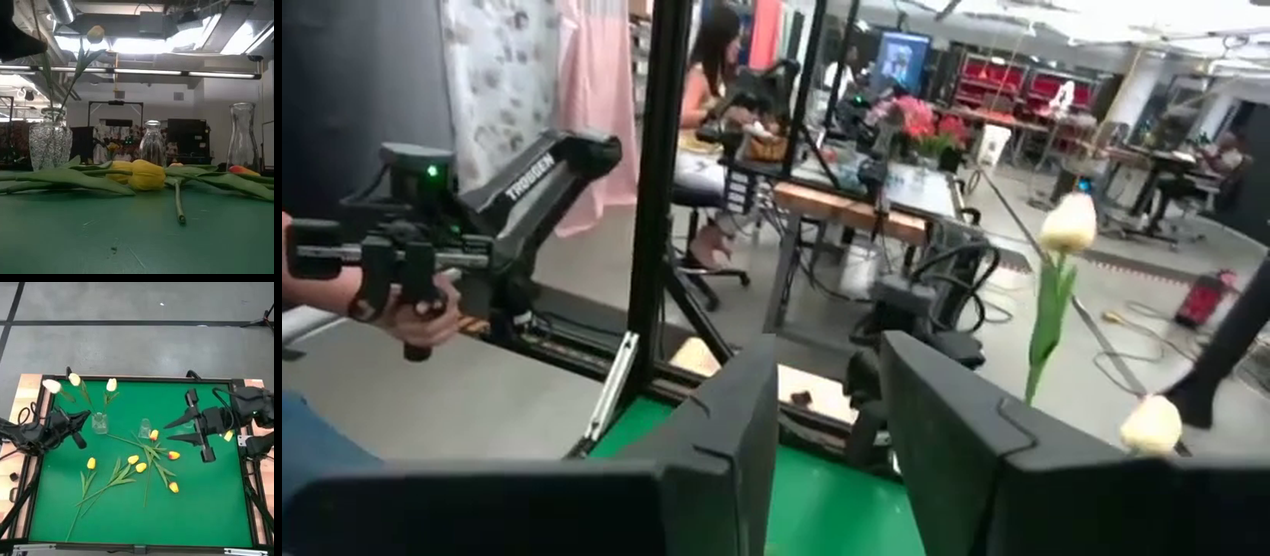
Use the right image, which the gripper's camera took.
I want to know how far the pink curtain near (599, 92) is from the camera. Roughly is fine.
I'd estimate 3.0 m.

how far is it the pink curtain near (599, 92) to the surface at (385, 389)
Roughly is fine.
That's roughly 2.0 m.

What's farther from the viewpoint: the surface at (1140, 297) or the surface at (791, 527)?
It's the surface at (1140, 297).

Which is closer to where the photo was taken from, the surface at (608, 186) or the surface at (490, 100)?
The surface at (490, 100) is in front.

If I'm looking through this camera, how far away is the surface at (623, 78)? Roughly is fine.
That's 3.2 m.

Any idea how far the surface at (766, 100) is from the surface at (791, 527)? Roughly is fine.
I get 1.9 m.

